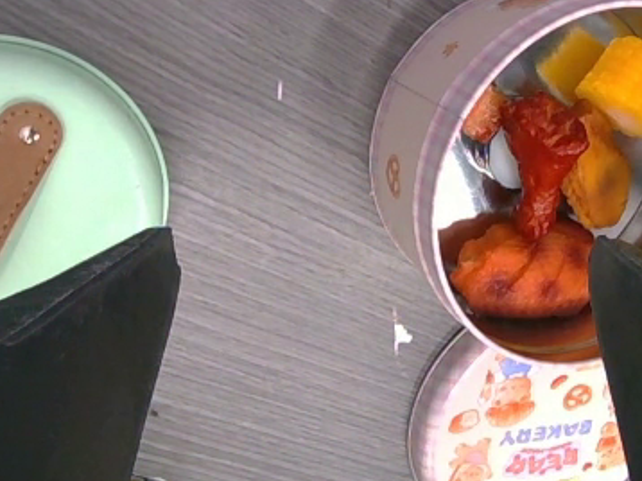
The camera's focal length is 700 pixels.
Q1. Spatially speaking, is the gripper on the right-hand side of the food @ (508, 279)?
A: Yes
B: No
A1. B: No

Q2. Which way along the left-right axis of the frame is the printed bakery lid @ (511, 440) from the hand?
A: left
B: right
A2. B: right

Q3. For the printed bakery lid to reach the food, which vertical direction in the image does it need to move?
A: up
B: down
A3. A: up

